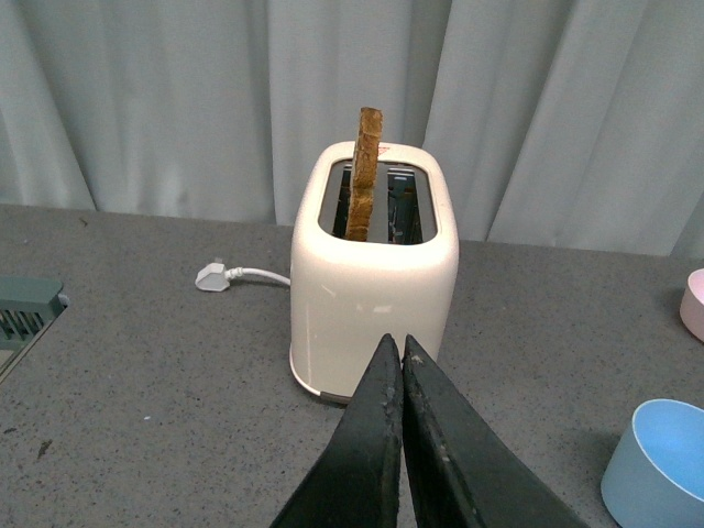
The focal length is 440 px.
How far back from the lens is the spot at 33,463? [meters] 0.336
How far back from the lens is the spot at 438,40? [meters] 0.506
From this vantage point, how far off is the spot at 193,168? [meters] 0.607
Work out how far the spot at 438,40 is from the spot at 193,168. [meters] 0.359
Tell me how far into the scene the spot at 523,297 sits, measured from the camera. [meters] 0.533
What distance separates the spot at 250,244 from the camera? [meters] 0.594
